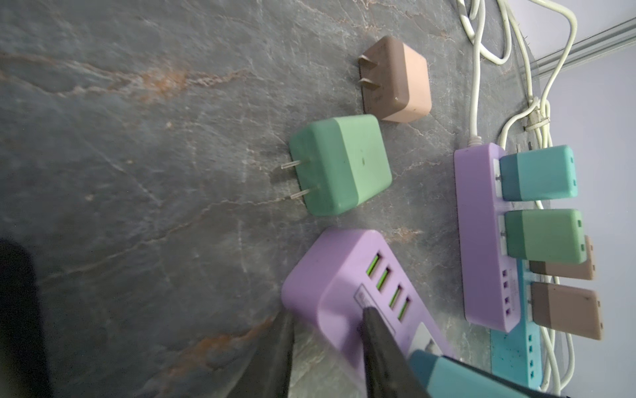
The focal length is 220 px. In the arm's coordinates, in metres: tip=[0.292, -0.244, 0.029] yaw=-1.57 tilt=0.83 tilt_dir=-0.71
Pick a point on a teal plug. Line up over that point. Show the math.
Teal plug: at (537, 173)
Spot straight below the gripper: (320, 324)
Gap right in the image ≈ 0.204 m
Gap up in the image ≈ 0.080 m
Image right, in the arm's axes = (cos(yaw), sin(yaw)) = (cos(-1.57), sin(-1.57)) = (0.001, -1.000)
Image up, in the arm's axes = (-sin(yaw), cos(yaw)) = (1.000, 0.001)
Move = gap right × image right + gap up × image up = 0.204 × (0.001, -1.000) + 0.080 × (1.000, 0.001) = (0.080, -0.204) m
New position = tip + move = (0.292, -0.244) + (0.080, -0.204) = (0.372, -0.448) m
Distance to move = √(0.080² + (-0.204)²) = 0.219 m
Lined up already (within 0.02 m)? 0.219 ≥ 0.02, so no
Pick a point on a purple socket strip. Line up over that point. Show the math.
Purple socket strip: at (489, 270)
Spot straight below the gripper: (320, 324)
Gap right in the image ≈ 0.184 m
Gap up in the image ≈ 0.002 m
Image right, in the arm's axes = (cos(yaw), sin(yaw)) = (cos(-1.57), sin(-1.57)) = (0.001, -1.000)
Image up, in the arm's axes = (-sin(yaw), cos(yaw)) = (1.000, 0.001)
Move = gap right × image right + gap up × image up = 0.184 × (0.001, -1.000) + 0.002 × (1.000, 0.001) = (0.002, -0.184) m
New position = tip + move = (0.292, -0.244) + (0.002, -0.184) = (0.294, -0.428) m
Distance to move = √(0.002² + (-0.184)²) = 0.184 m
Lined up already (within 0.02 m)? 0.184 ≥ 0.02, so no
